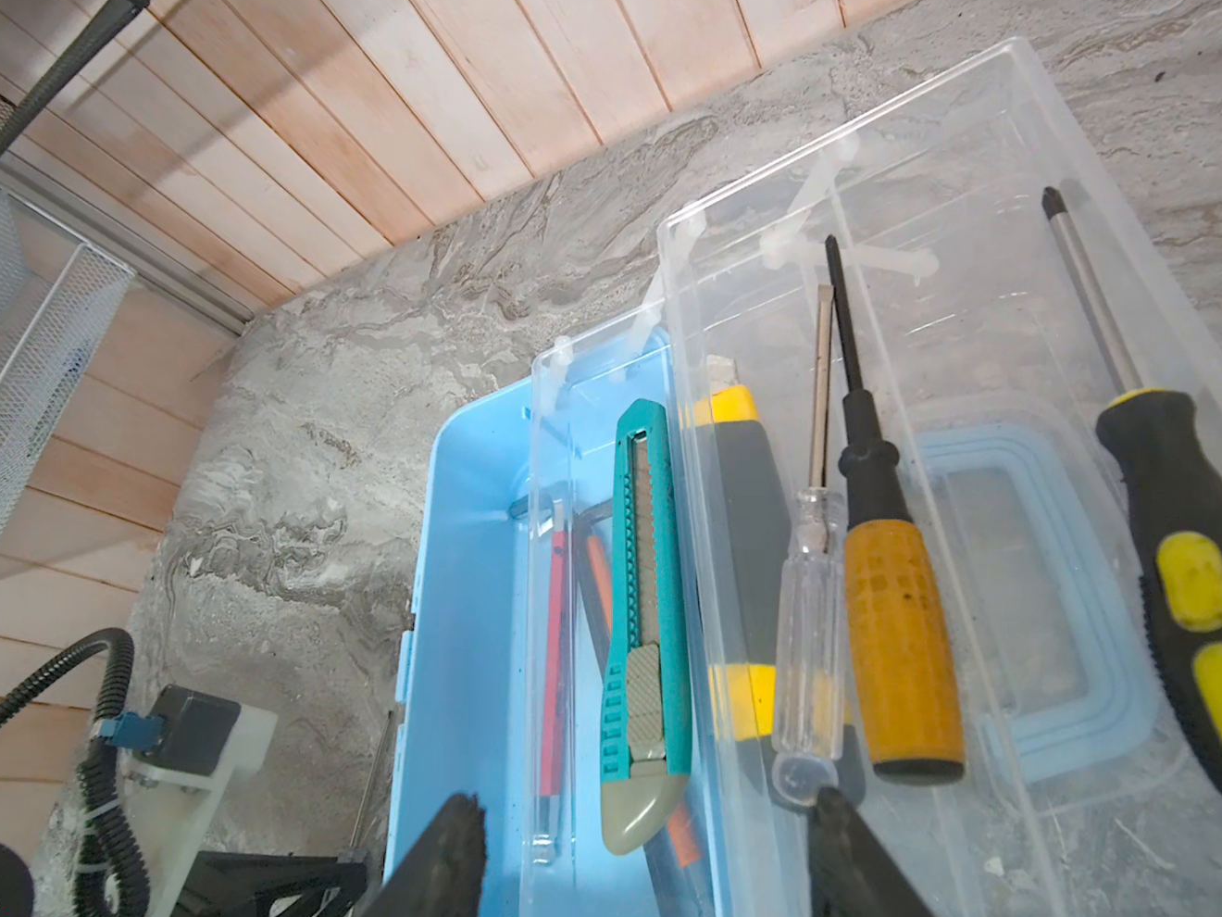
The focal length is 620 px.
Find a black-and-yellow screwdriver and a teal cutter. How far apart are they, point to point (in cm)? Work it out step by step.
Black-and-yellow screwdriver: pixel (901, 654), depth ≈ 14.0 cm
Teal cutter: pixel (648, 723), depth ≈ 20.5 cm
Difference in the image plane ≈ 6.8 cm
Depth difference = 20.5 − 14.0 = 6.5 cm
Total distance = √(difference in the image plane² + depth difference²) = √(6.8² + 6.5²) = 9.4 cm
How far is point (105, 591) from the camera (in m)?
0.685
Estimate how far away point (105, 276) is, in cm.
61.6
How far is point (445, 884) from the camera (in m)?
0.073
